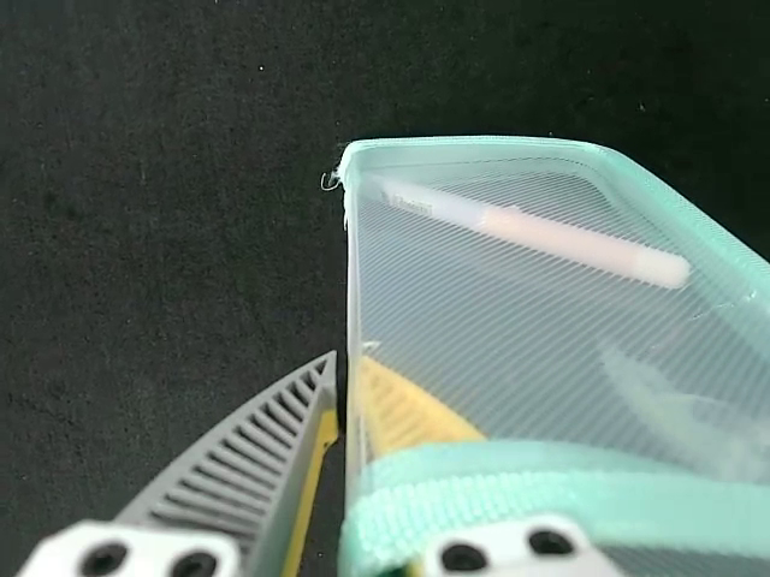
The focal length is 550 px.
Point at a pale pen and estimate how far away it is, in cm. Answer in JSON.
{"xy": [529, 230], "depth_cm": 19.2}
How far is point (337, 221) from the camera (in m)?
0.248
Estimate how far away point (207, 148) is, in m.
0.244
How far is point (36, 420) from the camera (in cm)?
26.7
